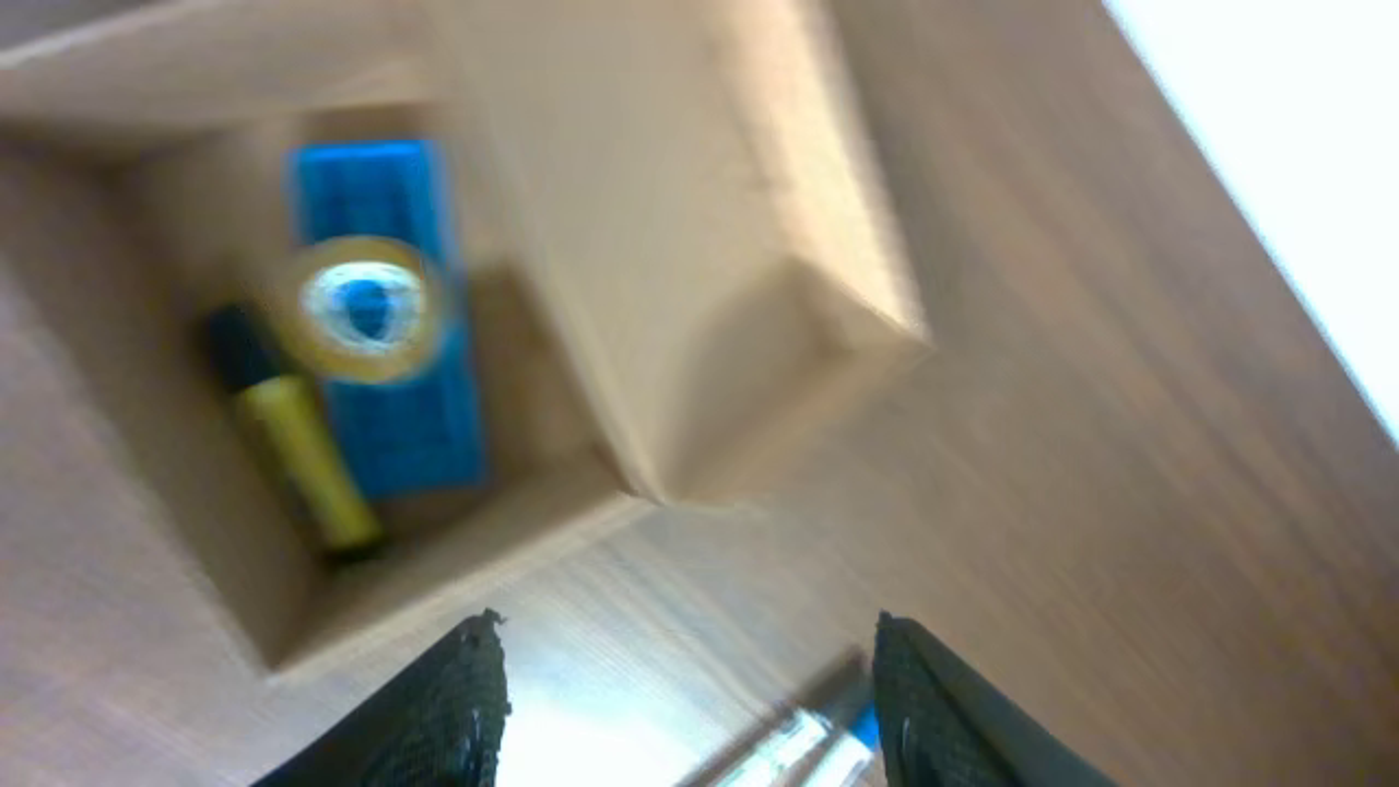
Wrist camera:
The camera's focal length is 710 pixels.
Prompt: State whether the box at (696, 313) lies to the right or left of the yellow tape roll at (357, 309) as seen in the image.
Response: right

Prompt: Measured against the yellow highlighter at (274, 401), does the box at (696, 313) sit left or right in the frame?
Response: right

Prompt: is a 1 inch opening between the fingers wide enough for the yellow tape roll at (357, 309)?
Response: no

